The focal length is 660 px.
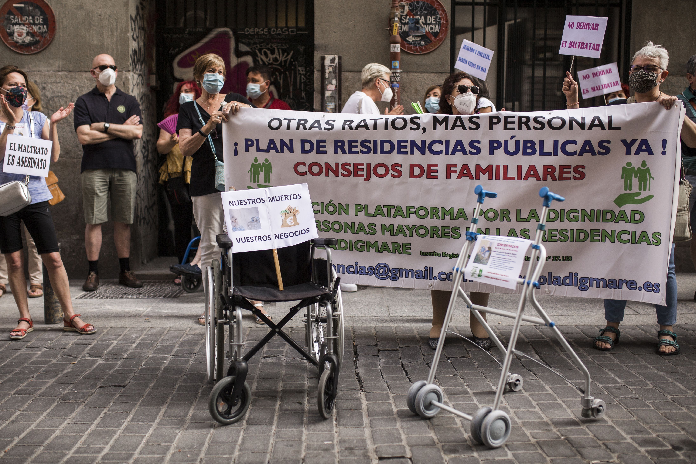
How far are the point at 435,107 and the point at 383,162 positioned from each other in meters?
1.67

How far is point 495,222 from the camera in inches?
192

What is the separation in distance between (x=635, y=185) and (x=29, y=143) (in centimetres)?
449

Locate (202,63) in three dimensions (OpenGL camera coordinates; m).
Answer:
(-1.16, 1.34, -5.18)

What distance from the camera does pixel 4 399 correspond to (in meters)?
3.88

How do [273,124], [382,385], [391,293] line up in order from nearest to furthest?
[382,385], [273,124], [391,293]

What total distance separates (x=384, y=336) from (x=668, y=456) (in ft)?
7.93

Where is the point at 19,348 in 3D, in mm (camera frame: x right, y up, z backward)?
(-2449, -866, -4868)

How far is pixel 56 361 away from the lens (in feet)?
15.0

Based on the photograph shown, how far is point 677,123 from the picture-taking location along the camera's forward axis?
454 cm

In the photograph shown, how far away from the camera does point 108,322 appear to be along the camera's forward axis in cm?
555

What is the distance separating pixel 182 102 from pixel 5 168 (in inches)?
77.0

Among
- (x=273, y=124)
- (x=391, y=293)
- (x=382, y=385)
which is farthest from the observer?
(x=391, y=293)

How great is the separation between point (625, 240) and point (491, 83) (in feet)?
12.0

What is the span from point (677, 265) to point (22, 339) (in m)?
6.81

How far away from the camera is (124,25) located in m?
7.11

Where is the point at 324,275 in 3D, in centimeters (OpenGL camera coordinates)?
(-15, -28, -421)

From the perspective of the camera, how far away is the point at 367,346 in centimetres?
496

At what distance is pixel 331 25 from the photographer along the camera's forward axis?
733 centimetres

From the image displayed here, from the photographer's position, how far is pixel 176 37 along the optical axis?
26.0 ft

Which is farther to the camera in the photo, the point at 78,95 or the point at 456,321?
the point at 78,95

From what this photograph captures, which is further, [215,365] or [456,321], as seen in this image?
[456,321]

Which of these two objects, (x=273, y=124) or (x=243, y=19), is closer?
(x=273, y=124)
